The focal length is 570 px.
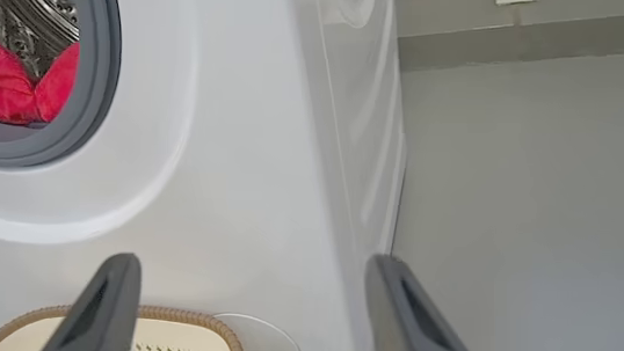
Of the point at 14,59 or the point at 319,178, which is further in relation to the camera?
the point at 14,59

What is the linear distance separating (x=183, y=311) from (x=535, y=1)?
3.020 feet

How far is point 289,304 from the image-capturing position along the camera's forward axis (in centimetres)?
48.4

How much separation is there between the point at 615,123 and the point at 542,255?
1.005ft

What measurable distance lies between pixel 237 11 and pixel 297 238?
18.0 cm

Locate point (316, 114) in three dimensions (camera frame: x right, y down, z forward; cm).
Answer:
(0.2, -4.0, 38.1)

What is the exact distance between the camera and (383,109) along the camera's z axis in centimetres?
65.5

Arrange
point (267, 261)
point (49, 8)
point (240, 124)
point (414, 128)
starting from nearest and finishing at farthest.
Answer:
point (240, 124) < point (267, 261) < point (49, 8) < point (414, 128)

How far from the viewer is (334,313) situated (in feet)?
1.57

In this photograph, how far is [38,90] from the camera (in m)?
0.50

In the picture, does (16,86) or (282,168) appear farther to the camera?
(16,86)

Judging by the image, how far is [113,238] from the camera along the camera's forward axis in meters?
0.48

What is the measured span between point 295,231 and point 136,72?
167 mm

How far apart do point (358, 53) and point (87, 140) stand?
24.8 cm

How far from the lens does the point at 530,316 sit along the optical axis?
2.050 ft

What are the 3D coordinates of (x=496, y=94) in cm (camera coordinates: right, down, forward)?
(30.8, -13.5, 101.1)

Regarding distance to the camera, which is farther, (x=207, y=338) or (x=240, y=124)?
(x=207, y=338)

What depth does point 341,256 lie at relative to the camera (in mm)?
451

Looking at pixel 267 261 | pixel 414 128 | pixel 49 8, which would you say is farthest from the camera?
pixel 414 128

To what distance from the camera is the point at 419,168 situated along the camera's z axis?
2.865 ft

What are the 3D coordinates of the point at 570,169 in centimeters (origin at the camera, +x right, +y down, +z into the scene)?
(34.1, -0.6, 81.2)

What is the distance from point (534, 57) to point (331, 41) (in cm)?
77.0

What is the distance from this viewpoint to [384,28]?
0.65m
